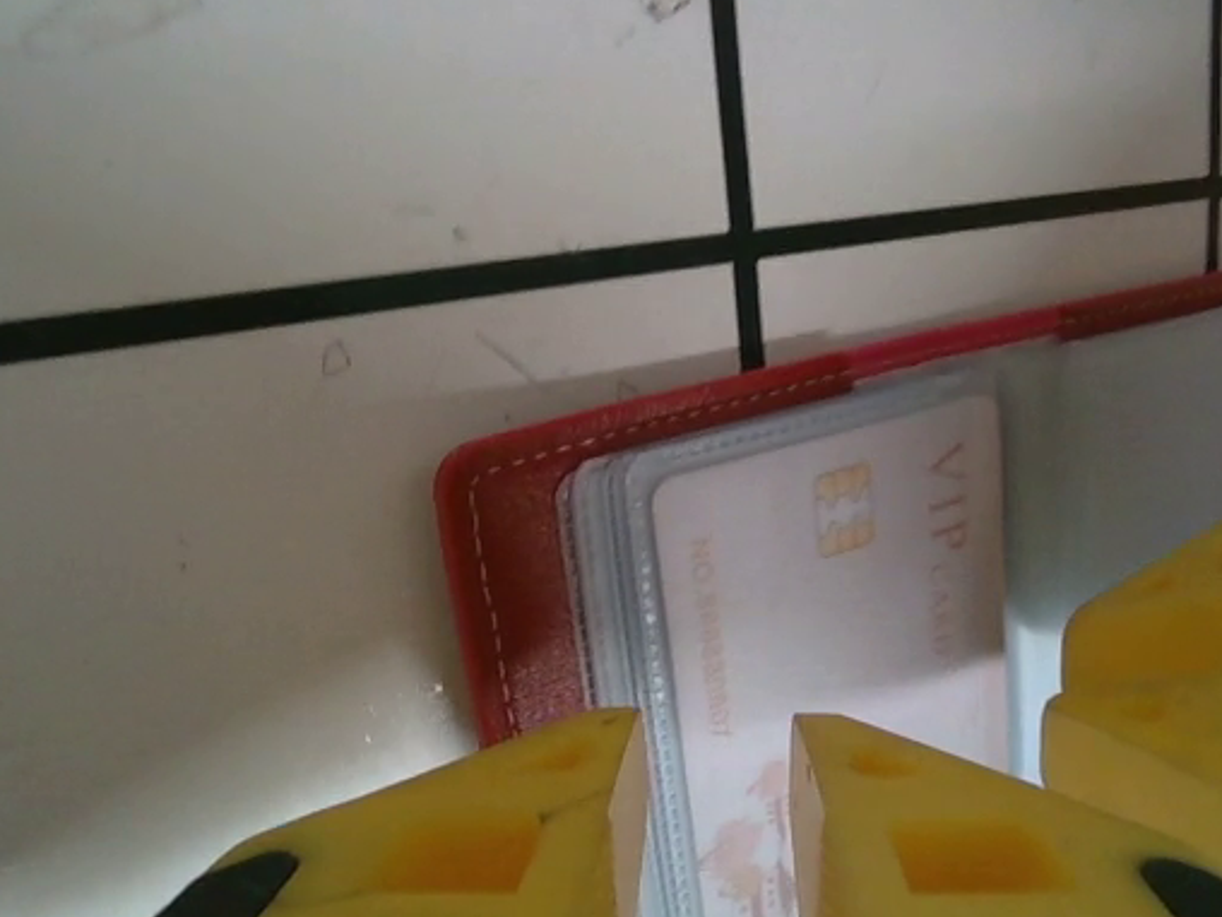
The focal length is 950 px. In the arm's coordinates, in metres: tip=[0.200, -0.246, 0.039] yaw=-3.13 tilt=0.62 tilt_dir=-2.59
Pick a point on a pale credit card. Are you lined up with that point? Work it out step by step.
Pale credit card: pixel (831, 598)
Spot straight below the gripper: (617, 673)
Offset right in the picture ≈ 0.030 m
Offset up in the picture ≈ 0.005 m
Picture right, in the arm's axes = (cos(yaw), sin(yaw)) = (cos(-3.13), sin(-3.13)) = (-1.000, -0.012)
Picture up, in the arm's axes = (-sin(yaw), cos(yaw)) = (0.012, -1.000)
Move = offset right × picture right + offset up × picture up = 0.030 × (-1.000, -0.012) + 0.005 × (0.012, -1.000) = (-0.030, -0.005) m
Target = tip + move = (0.200, -0.246) + (-0.030, -0.005) = (0.170, -0.251) m
Length of the move = √((-0.030)² + (-0.005)²) = 0.030 m
Lined up (within 0.02 m)? 0.030 ≥ 0.02, so no
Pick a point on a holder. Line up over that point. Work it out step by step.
Holder: pixel (518, 574)
Spot straight below the gripper: (617, 673)
Offset right in the picture ≈ -0.011 m
Offset up in the picture ≈ 0.014 m
Picture right, in the arm's axes = (cos(yaw), sin(yaw)) = (cos(-3.13), sin(-3.13)) = (-1.000, -0.012)
Picture up, in the arm's axes = (-sin(yaw), cos(yaw)) = (0.012, -1.000)
Move = offset right × picture right + offset up × picture up = -0.011 × (-1.000, -0.012) + 0.014 × (0.012, -1.000) = (0.011, -0.014) m
Target = tip + move = (0.200, -0.246) + (0.011, -0.014) = (0.211, -0.260) m
Length of the move = √(0.011² + (-0.014)²) = 0.018 m
Lined up already (within 0.02 m)? 0.018 < 0.02, so yes
